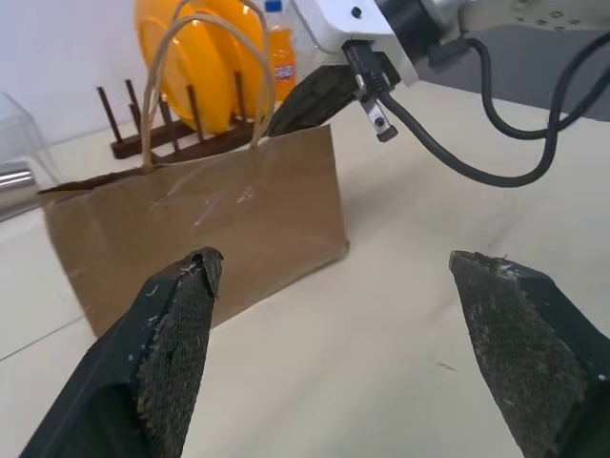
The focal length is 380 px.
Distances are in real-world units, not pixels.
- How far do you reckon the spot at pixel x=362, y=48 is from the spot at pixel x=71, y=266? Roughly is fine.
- 215mm
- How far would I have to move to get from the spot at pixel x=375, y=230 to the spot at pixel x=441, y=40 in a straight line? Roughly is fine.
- 176mm
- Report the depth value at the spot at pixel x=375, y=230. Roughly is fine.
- 361mm
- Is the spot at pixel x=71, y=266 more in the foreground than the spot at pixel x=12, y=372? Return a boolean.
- true
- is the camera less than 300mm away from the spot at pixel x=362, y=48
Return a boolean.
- true
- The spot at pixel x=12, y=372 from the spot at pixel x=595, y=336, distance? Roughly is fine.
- 347mm
